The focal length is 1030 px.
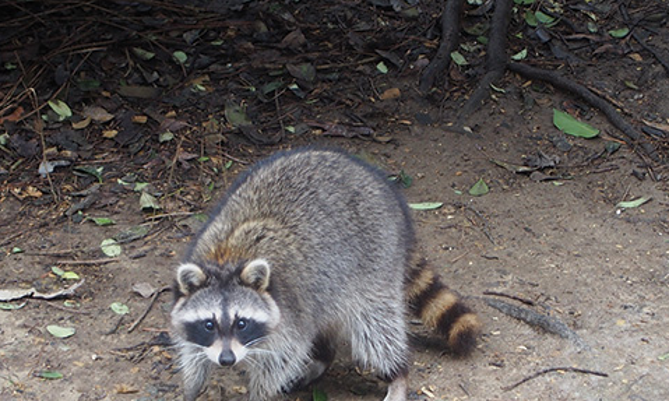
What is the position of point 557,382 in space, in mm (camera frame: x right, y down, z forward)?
(812, 660, 3702)

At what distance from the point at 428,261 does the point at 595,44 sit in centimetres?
247

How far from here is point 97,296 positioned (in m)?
4.32

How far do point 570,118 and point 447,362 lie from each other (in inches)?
80.4

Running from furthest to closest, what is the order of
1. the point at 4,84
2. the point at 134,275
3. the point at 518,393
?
1. the point at 4,84
2. the point at 134,275
3. the point at 518,393

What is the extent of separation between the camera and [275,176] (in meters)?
4.08

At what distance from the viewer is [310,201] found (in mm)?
3988

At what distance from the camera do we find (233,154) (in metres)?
5.24

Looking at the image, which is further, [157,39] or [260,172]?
[157,39]

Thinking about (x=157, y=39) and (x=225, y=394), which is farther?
(x=157, y=39)

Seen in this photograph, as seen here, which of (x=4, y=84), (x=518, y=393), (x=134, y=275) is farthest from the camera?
(x=4, y=84)

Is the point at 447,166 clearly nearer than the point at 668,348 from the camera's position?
No

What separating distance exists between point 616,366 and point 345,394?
1.04 m

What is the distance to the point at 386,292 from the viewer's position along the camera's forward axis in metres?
3.96

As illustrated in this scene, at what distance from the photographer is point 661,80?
573cm

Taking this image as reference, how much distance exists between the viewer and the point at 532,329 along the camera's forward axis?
160 inches

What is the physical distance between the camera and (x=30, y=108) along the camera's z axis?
535 cm

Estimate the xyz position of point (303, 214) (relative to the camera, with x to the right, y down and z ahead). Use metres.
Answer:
(-0.12, 0.05, 3.96)

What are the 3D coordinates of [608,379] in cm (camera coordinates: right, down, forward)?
(99, 65, 367)

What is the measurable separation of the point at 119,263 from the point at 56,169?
80cm

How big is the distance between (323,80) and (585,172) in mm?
1587

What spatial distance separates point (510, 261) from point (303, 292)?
1096mm

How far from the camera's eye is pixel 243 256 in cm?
383
